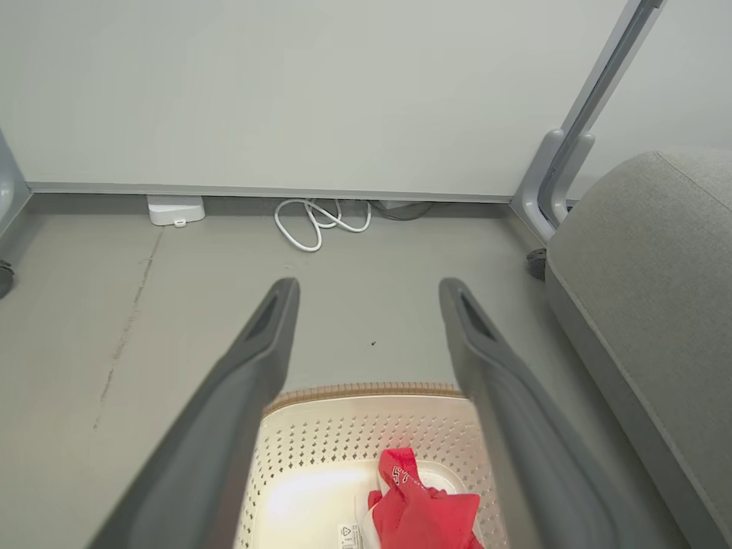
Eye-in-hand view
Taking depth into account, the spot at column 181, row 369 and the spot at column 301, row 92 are 17.2 inches apart.
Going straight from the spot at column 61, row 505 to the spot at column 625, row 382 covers 25.8 inches.
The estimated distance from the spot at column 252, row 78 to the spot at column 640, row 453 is 28.8 inches.
